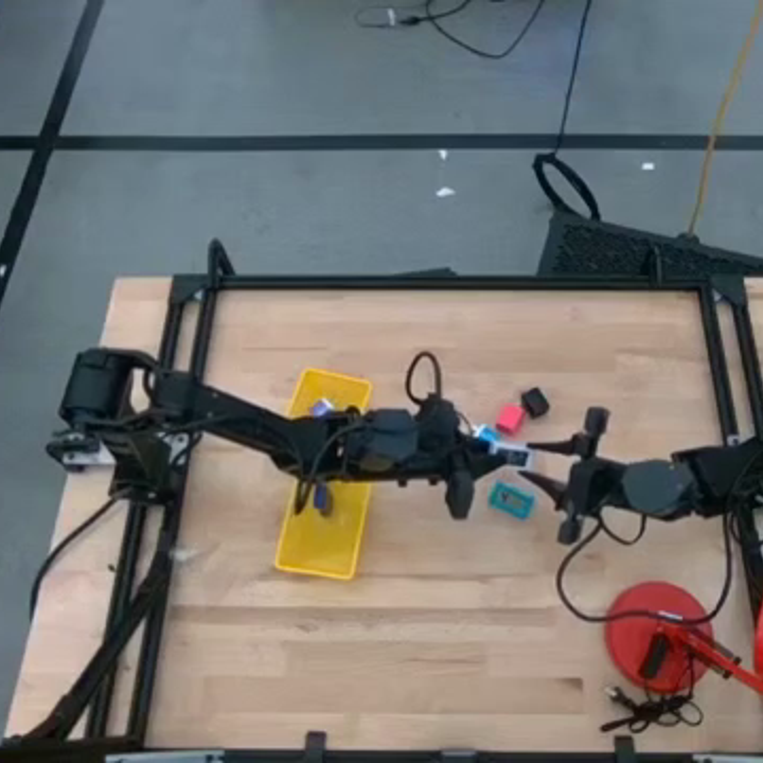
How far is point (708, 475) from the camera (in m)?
0.81
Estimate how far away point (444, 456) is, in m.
0.84
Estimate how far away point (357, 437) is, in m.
0.76
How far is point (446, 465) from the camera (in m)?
0.86
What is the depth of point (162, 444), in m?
0.91
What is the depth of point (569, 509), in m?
0.87
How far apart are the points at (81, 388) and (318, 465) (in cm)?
26.3
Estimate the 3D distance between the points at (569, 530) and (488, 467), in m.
0.13
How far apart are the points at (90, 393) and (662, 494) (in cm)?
61.0
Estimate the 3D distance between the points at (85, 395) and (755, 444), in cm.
72.3
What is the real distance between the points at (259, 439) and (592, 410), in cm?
40.5
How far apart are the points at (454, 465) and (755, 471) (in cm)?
35.0
